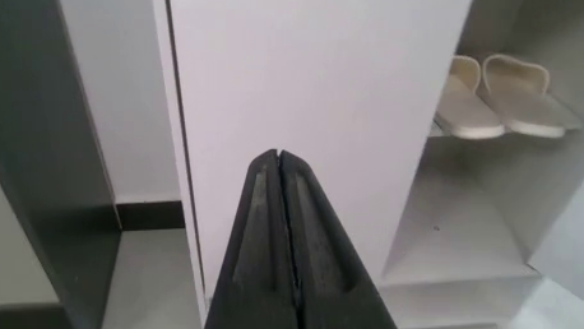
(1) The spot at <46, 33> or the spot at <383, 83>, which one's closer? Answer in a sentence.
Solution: Of the two, the spot at <383, 83> and the spot at <46, 33>, the one nearest the camera is the spot at <383, 83>.
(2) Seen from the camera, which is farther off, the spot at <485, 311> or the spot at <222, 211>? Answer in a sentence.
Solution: Between the spot at <485, 311> and the spot at <222, 211>, the greater distance from the camera belongs to the spot at <485, 311>.
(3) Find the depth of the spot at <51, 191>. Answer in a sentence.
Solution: The spot at <51, 191> has a depth from the camera of 18.0in.
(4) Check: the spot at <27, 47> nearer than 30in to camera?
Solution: yes
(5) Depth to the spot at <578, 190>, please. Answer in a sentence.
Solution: The spot at <578, 190> has a depth from the camera of 20.1in.
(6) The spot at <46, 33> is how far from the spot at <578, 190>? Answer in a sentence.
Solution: distance from the spot at <578, 190> to the spot at <46, 33> is roughly 25.0in
